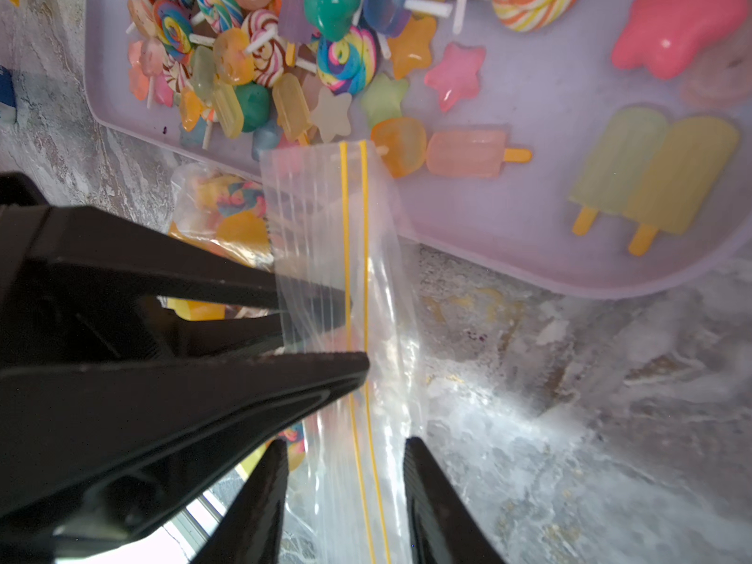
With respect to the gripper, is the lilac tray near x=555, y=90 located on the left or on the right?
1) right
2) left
1)
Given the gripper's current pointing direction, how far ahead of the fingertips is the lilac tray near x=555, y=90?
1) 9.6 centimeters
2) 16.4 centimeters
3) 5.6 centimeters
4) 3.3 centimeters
3)
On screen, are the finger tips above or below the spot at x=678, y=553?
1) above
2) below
1)
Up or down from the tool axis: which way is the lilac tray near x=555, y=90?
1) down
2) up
2)
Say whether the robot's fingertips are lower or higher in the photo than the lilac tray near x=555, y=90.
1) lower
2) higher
1)
